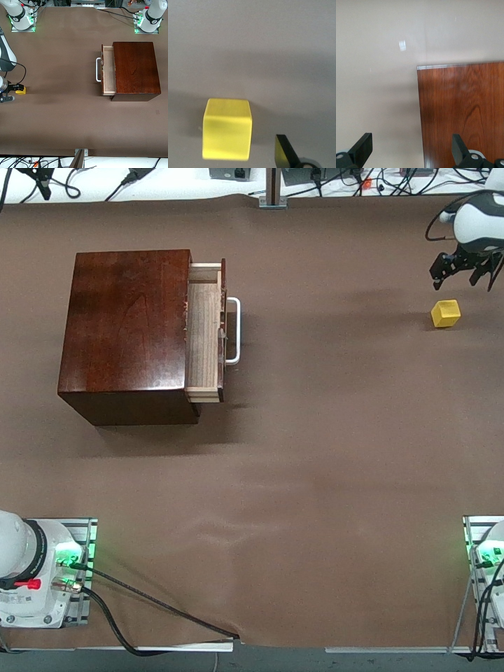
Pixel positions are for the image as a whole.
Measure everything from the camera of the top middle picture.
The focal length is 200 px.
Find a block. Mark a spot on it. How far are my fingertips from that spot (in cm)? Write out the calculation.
Where the fingertips would meet: pixel (218, 139), depth ~ 16.4 cm
Block: pixel (226, 129), depth ~ 19.6 cm
Ahead = object depth - fingertip depth = 19.6 - 16.4 = 3.2 cm
Right of the fingertips ~ 0.6 cm
Down from the fingertips ~ 0.2 cm
Straight-line distance = sqrt(ahead**2 + right**2 + down**2) = sqrt(3.2**2 + 0.6**2 + 0.2**2) = 3.3 cm
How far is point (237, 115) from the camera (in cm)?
20.2
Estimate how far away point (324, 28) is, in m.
0.22
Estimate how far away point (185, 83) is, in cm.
24.1
